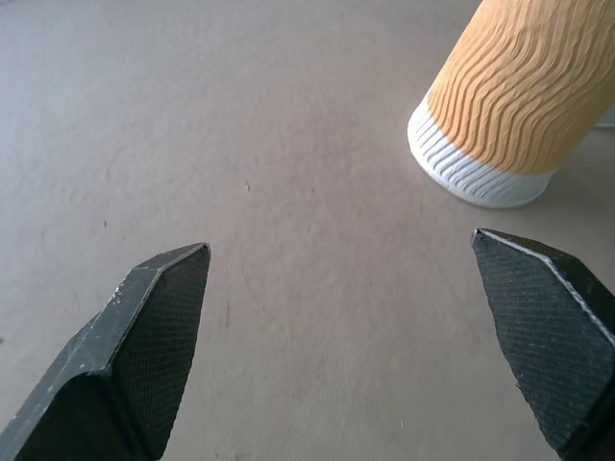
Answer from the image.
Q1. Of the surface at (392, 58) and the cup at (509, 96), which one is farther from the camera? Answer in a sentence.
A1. I think the surface at (392, 58).

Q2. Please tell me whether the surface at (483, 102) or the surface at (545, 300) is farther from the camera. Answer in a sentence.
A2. I think the surface at (483, 102).

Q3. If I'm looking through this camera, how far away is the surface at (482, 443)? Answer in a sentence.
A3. It's about 0.109 m away.

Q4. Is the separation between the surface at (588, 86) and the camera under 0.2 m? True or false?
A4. True

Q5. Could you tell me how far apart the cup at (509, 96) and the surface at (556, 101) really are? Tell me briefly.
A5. Straight line: 0.015 m.

